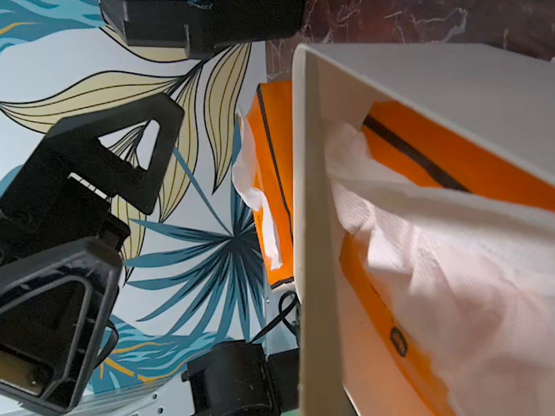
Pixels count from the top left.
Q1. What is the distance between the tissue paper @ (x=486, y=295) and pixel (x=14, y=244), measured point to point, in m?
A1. 0.221 meters

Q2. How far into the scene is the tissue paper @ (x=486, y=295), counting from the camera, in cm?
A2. 11.8 centimeters

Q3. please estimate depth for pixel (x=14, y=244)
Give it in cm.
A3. 23.8 centimeters

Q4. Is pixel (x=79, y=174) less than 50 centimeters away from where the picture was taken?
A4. Yes

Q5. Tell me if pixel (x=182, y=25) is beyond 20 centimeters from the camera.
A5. Yes

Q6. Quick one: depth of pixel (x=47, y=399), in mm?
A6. 192 millimeters

